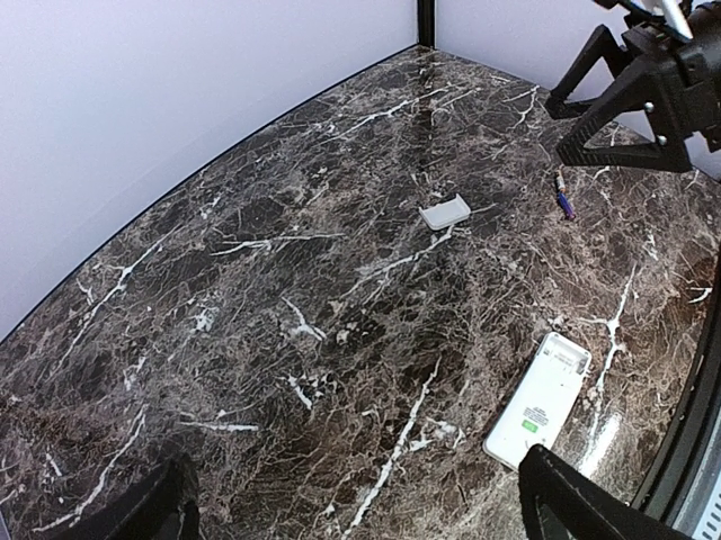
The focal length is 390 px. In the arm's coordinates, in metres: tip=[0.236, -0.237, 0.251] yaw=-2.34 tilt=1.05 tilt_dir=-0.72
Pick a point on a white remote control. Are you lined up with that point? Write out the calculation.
White remote control: pixel (534, 416)
Going straight down, the gripper lands at: (385, 503)
Offset right in the picture ≈ 0.134 m
Offset up in the picture ≈ 0.061 m
Picture right, in the arm's axes = (cos(yaw), sin(yaw)) = (cos(-2.34), sin(-2.34)) = (-0.696, -0.718)
Picture up, in the arm's axes = (-sin(yaw), cos(yaw)) = (0.718, -0.696)
Move = offset right × picture right + offset up × picture up = 0.134 × (-0.696, -0.718) + 0.061 × (0.718, -0.696) = (-0.049, -0.139) m
Goal = tip + move = (0.236, -0.237) + (-0.049, -0.139) = (0.187, -0.376) m
Distance to move = √((-0.049)² + (-0.139)²) = 0.147 m
Lined up (within 0.02 m)? 0.147 ≥ 0.02, so no
